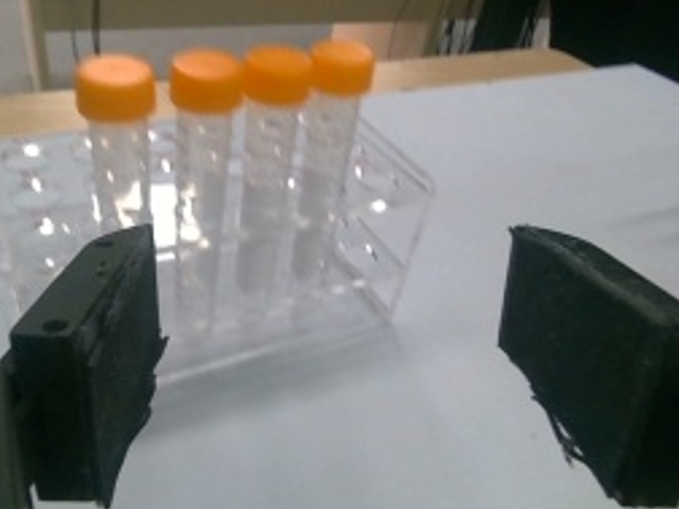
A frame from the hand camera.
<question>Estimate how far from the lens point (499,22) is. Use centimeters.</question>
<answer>149.6 cm</answer>
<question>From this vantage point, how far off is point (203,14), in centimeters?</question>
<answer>147.8 cm</answer>
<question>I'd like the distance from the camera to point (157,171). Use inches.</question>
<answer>8.3 in</answer>
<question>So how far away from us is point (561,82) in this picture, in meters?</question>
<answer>0.550 m</answer>
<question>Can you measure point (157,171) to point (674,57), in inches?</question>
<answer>49.8 in</answer>
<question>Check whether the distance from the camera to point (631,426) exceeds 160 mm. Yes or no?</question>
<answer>No</answer>
